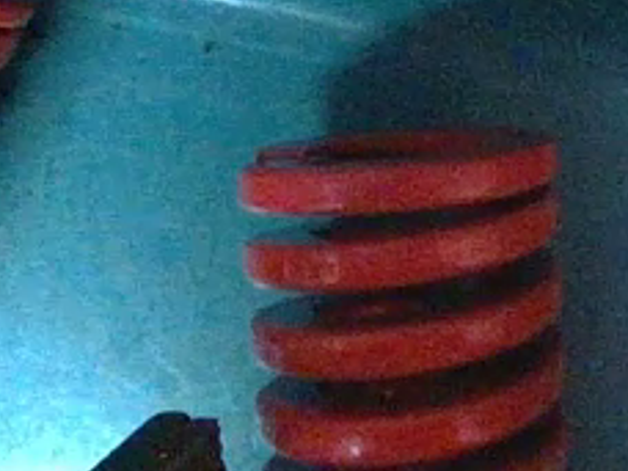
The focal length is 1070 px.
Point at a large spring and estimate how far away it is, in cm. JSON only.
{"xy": [411, 411], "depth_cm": 9.1}
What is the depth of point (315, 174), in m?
0.093
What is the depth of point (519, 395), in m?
0.094
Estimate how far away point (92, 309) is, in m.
0.117
